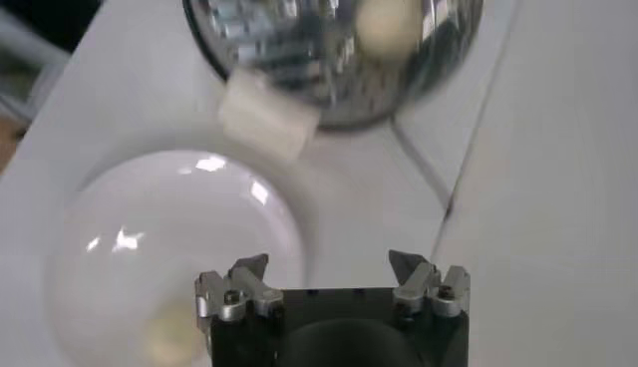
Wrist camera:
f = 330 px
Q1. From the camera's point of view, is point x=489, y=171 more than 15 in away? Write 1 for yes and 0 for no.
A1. 1

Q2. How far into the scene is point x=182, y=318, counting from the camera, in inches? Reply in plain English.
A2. From where the picture was taken, point x=182, y=318 is about 17.3 in away.

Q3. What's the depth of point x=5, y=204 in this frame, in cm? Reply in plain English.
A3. The range from the camera to point x=5, y=204 is 39.5 cm.

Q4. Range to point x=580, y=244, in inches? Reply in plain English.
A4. Point x=580, y=244 is at a depth of 25.1 in.

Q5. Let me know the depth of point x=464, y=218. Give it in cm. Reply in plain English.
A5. The range from the camera to point x=464, y=218 is 56.9 cm.

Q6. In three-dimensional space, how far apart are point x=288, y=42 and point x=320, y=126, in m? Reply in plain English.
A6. The distance from point x=288, y=42 to point x=320, y=126 is 0.101 m.

